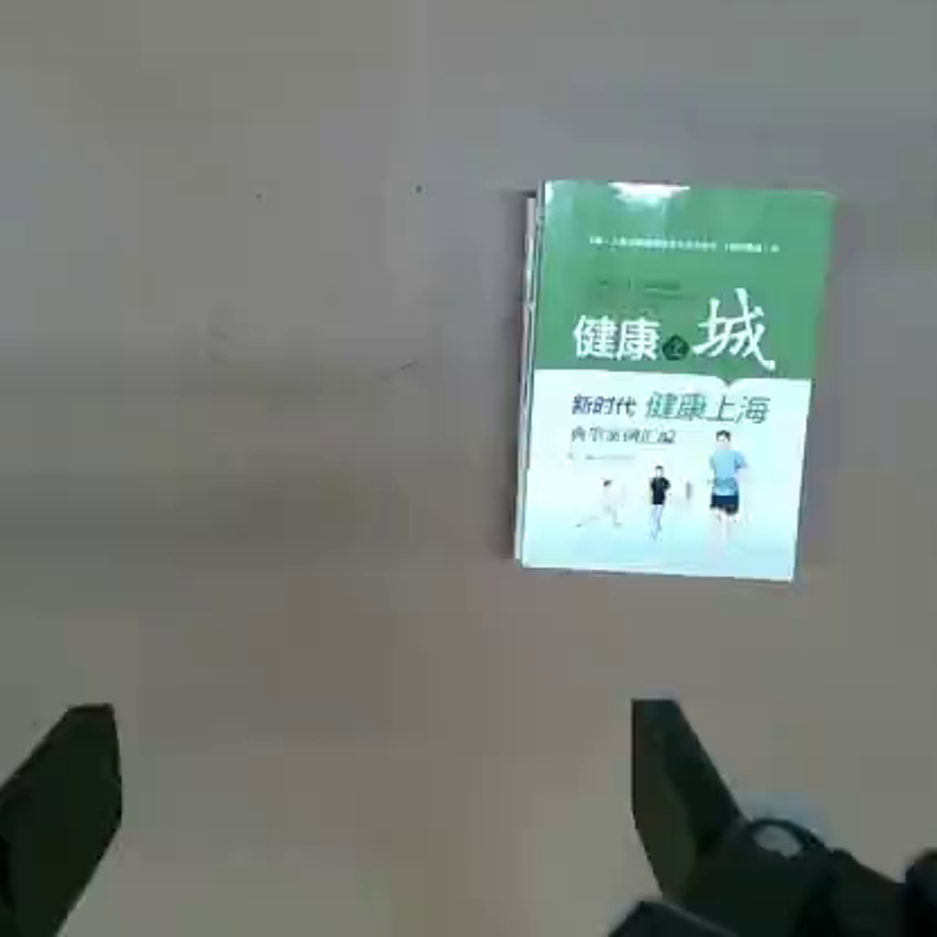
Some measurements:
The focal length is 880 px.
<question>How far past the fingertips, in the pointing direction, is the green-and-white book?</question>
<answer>0.386 m</answer>
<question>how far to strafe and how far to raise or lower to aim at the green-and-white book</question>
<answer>Right 0.157 m / up 0.023 m</answer>
